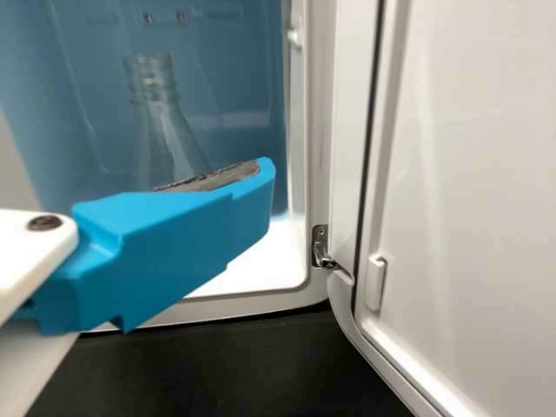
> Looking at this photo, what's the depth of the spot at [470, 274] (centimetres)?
15.7
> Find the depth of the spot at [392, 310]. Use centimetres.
21.0
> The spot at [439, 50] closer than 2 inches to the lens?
No.
